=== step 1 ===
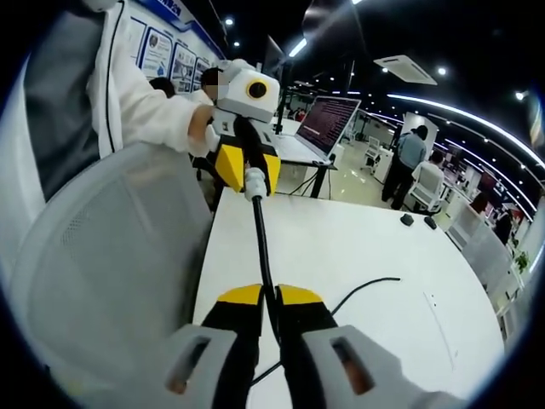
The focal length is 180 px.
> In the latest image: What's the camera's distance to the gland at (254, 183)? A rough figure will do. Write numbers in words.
one hundred fifty-two millimetres
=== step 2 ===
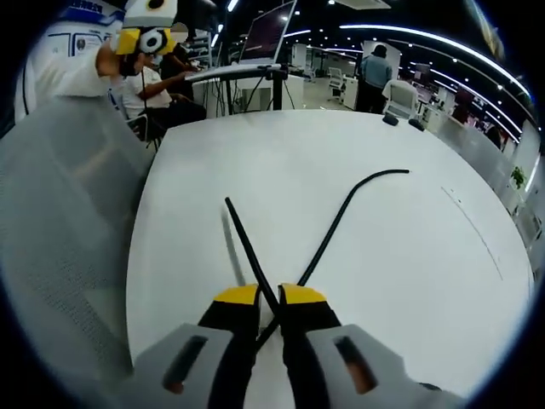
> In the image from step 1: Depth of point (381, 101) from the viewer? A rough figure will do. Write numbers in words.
four thousand two hundred sixty millimetres
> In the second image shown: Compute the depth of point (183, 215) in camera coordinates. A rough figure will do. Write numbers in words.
two hundred one millimetres
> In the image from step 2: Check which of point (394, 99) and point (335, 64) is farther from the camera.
point (335, 64)
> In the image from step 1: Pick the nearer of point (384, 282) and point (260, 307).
point (260, 307)
